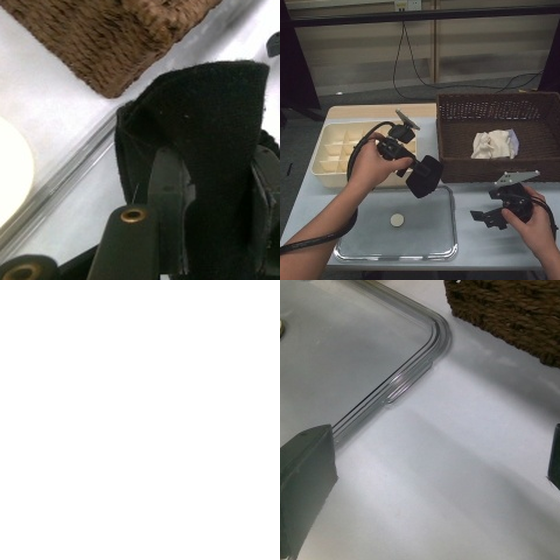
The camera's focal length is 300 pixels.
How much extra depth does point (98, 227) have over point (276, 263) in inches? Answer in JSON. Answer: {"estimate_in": 5.5}
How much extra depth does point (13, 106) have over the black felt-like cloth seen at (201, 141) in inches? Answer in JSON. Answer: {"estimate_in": 5.1}
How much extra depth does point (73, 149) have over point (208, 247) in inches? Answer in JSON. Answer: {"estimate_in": 5.3}
